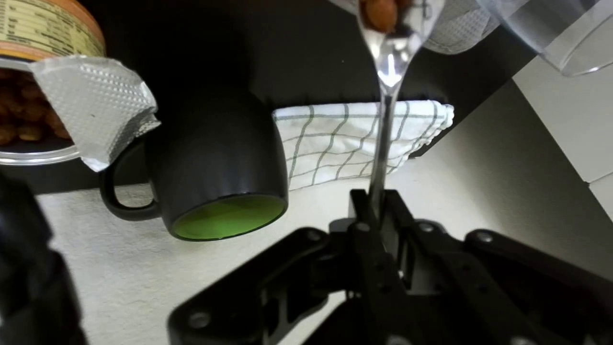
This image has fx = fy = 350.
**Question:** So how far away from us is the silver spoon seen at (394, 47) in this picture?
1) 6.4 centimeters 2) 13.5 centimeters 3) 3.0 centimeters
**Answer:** 2) 13.5 centimeters

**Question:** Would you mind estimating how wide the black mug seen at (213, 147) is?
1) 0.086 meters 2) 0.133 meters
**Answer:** 2) 0.133 meters

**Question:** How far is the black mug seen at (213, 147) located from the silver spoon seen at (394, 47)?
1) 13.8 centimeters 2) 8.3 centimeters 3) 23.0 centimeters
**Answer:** 1) 13.8 centimeters

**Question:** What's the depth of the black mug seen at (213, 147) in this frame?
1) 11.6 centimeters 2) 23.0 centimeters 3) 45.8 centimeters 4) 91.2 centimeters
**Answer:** 2) 23.0 centimeters

